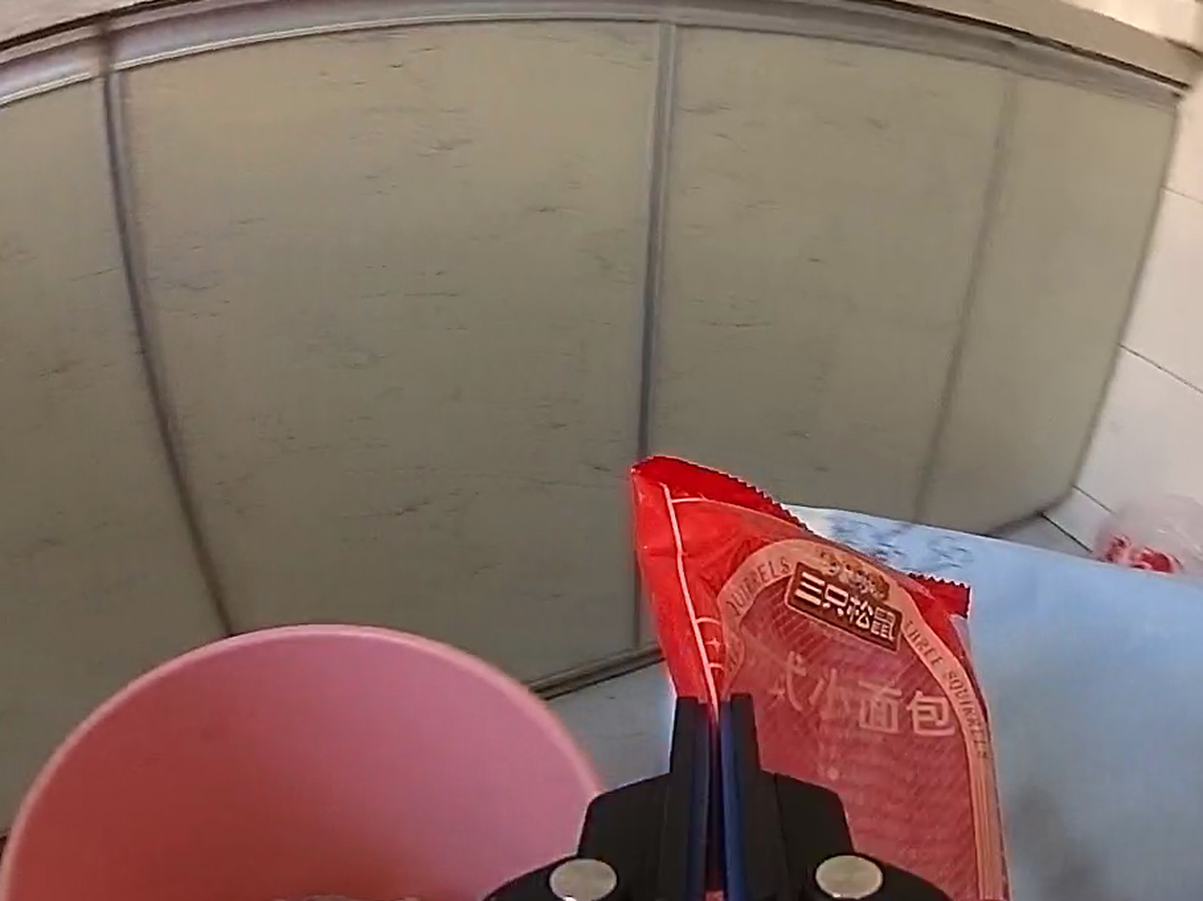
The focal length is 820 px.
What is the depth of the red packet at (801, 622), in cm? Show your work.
Real size ≈ 9.7 cm
Edges: (631, 475), (997, 792)
Apparent size = √((997 - 631)² + (792 - 475)²) = 484 px
Depth = focal length · real size / apparent size = 820 · 9.7 / 484 = 16.4 cm
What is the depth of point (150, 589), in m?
0.541
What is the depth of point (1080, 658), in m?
0.333
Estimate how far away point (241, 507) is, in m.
0.558
